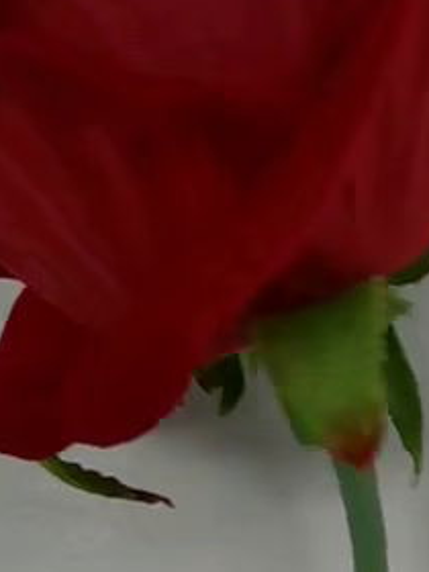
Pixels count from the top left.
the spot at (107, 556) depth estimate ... 13.4 cm
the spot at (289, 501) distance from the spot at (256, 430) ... 1.3 cm
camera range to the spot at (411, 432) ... 11.9 cm
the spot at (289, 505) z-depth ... 12.7 cm
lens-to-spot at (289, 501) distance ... 12.7 cm
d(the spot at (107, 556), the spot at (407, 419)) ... 5.6 cm
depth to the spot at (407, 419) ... 11.8 cm
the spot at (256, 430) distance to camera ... 12.7 cm
